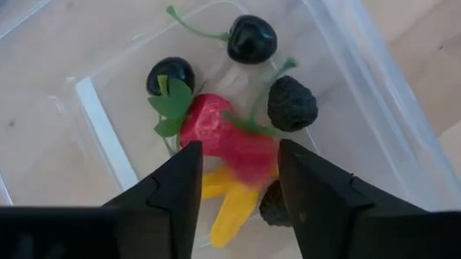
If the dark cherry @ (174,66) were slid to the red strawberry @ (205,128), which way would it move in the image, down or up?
Down.
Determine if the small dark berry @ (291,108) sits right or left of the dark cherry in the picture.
Right.
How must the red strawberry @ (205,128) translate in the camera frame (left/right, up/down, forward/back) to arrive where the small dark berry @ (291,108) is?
Right by 40 mm, up by 10 mm and back by 7 mm.
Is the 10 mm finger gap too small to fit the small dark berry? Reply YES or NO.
YES.
